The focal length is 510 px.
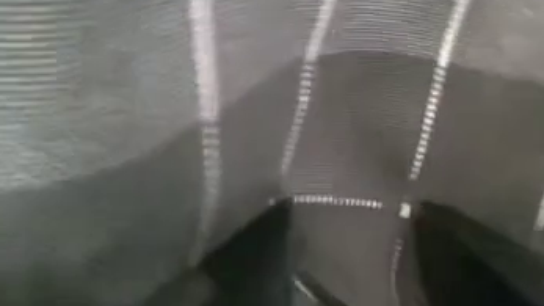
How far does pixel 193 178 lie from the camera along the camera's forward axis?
9.1cm

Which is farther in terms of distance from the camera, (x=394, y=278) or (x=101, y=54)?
(x=394, y=278)

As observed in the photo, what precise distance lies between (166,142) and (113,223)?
17 millimetres

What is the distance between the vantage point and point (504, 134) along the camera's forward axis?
9.9 cm

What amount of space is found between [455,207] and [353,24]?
0.043 m

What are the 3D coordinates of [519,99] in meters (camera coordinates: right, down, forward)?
(0.049, -0.011, 0.097)

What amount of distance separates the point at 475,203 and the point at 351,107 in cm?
3.4

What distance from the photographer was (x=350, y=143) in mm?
96

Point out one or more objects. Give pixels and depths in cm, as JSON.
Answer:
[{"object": "checked towel", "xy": [350, 297], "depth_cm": 10.1}]

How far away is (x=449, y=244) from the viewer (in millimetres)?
88

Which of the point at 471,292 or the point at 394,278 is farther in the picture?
the point at 394,278

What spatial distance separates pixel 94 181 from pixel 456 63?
0.223ft

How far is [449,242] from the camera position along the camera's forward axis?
0.289ft

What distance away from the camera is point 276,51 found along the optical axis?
88mm

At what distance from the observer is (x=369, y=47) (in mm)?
90

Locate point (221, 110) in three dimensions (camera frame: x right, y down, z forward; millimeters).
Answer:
(-8, -7, 89)

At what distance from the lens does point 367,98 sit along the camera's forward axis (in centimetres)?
9.4
